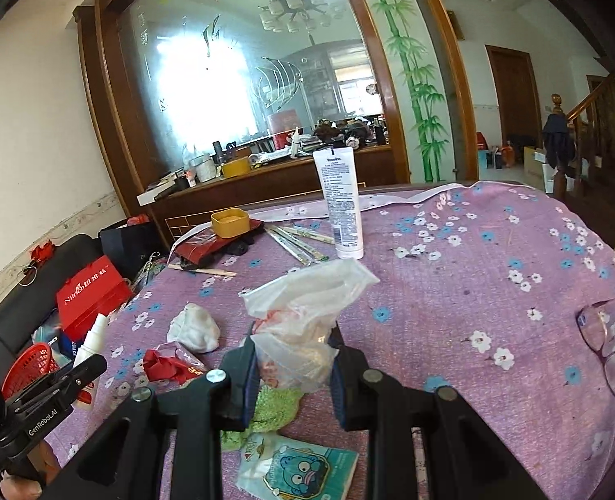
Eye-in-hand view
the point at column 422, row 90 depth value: 26.9 inches.
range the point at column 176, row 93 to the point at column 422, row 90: 42.3 inches.
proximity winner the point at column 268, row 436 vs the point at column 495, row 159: The point at column 268, row 436.
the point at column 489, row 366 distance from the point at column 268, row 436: 7.5 inches.
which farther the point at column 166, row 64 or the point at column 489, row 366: The point at column 166, row 64.
